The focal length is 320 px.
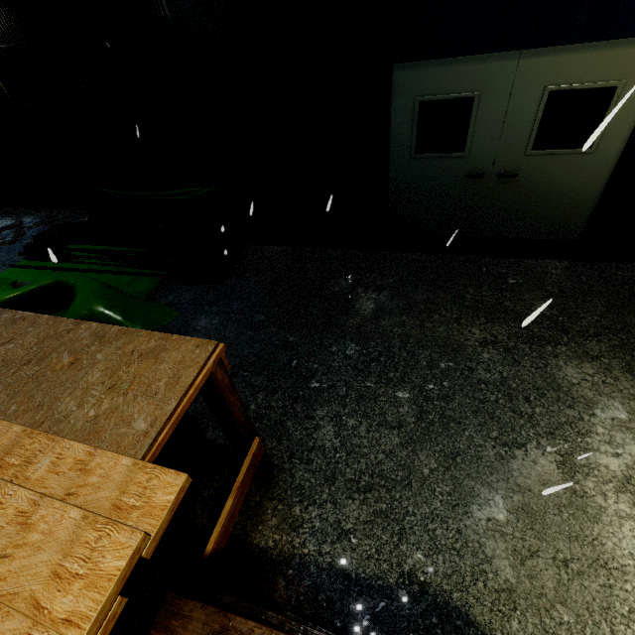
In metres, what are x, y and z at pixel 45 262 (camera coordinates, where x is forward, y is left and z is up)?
(6.67, 5.72, 1.16)

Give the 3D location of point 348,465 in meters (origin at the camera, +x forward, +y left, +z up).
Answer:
(2.98, -0.29, -1.39)

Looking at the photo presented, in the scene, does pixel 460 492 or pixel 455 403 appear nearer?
pixel 460 492

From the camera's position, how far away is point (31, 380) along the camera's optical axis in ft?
5.97

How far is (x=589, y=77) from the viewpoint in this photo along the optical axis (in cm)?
379

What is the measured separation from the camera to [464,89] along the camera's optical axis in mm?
4184

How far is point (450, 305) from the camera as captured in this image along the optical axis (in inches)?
175

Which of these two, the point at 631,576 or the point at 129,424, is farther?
the point at 631,576

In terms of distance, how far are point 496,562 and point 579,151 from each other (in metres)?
4.99

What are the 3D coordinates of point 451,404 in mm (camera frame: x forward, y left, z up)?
(3328, -1409, -910)

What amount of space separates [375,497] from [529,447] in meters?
1.50

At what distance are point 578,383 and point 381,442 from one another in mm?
2198

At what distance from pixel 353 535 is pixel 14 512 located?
2.24m

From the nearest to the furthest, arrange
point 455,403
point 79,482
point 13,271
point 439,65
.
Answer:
point 79,482 → point 455,403 → point 439,65 → point 13,271

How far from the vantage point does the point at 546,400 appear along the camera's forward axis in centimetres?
324

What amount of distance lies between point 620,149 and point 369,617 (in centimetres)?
593

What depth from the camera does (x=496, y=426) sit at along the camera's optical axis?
10.2 ft

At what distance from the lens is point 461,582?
90.1 inches

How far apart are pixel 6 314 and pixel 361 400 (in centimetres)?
315

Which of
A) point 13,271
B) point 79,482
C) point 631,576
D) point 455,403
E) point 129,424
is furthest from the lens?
point 13,271

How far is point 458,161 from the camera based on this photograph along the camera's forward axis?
15.6 ft

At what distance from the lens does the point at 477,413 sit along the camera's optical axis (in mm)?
3223

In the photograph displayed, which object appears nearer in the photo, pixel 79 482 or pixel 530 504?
pixel 79 482
